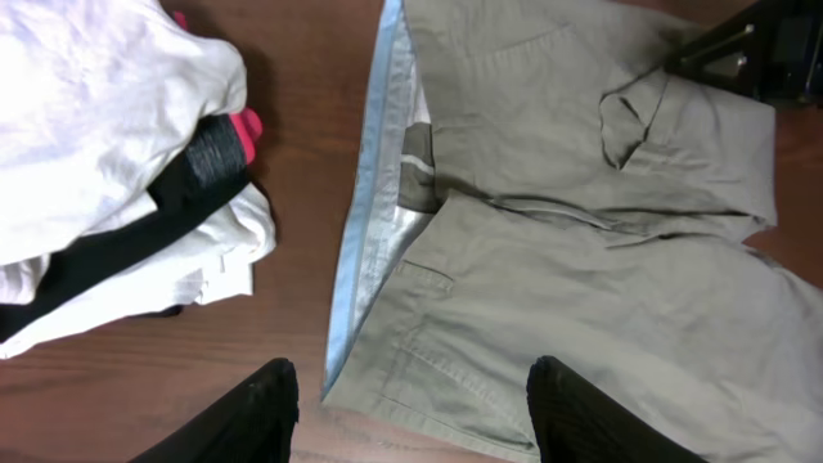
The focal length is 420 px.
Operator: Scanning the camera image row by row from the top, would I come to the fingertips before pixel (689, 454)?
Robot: yes
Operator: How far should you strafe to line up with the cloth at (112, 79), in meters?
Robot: left by 0.183 meters
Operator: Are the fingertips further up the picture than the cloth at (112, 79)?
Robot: no
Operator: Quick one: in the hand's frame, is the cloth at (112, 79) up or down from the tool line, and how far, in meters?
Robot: up by 0.045 meters
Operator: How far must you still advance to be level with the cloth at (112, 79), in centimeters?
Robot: 19.4 centimeters
